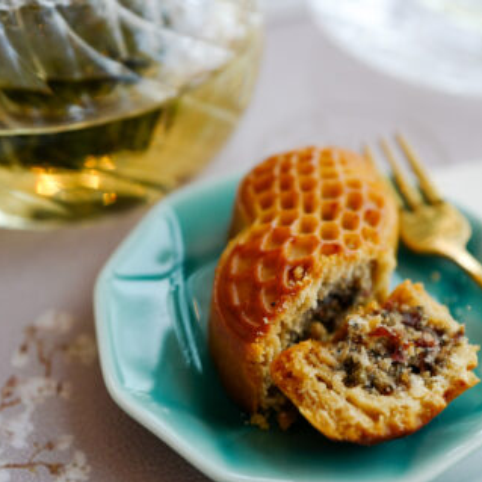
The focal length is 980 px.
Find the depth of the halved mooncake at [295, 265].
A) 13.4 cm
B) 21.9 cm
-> B) 21.9 cm
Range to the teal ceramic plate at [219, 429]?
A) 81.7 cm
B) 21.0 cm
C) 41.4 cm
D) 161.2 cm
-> B) 21.0 cm
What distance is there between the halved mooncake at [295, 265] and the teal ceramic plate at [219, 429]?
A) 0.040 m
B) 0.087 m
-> A) 0.040 m
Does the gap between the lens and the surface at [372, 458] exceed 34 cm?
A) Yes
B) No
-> B) No
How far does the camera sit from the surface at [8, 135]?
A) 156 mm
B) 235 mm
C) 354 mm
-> B) 235 mm
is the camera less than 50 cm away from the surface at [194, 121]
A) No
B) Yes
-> B) Yes
